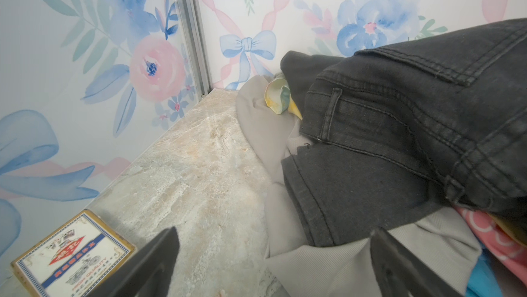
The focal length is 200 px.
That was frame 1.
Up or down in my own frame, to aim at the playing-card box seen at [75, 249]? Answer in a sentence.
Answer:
In the wrist camera frame, the gripper points at the playing-card box seen at [75, 249] by going down.
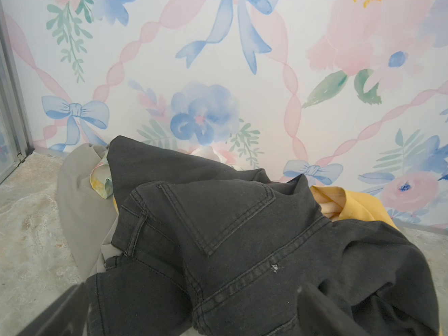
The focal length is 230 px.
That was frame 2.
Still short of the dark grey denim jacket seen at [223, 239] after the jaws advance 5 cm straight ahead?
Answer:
Yes
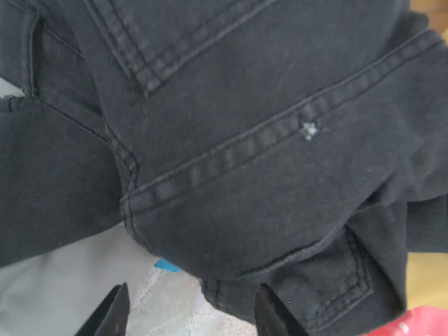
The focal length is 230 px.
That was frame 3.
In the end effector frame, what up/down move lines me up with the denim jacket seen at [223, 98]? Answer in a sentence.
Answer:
Aligning the fingers with the denim jacket seen at [223, 98], as seen in the wrist camera, takes a vertical move of 6.9 cm up.
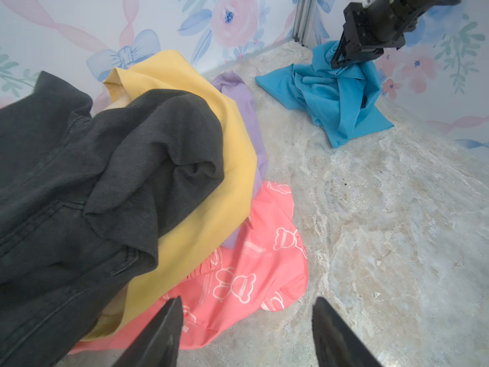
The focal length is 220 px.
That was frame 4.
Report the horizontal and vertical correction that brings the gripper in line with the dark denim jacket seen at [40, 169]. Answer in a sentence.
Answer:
For a straight-on approach to the dark denim jacket seen at [40, 169], shift the end effector 18.2 cm left and 1.1 cm up.
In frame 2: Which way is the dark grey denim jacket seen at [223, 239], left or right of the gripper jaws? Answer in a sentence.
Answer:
Relative to the end effector, the dark grey denim jacket seen at [223, 239] falls on the right.
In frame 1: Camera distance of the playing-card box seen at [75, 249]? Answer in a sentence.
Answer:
The camera sees the playing-card box seen at [75, 249] at a depth of 18.3 cm.
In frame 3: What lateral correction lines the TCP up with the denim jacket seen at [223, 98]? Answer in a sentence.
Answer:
Taken left-right from the claw, the denim jacket seen at [223, 98] is located 1.4 cm right.
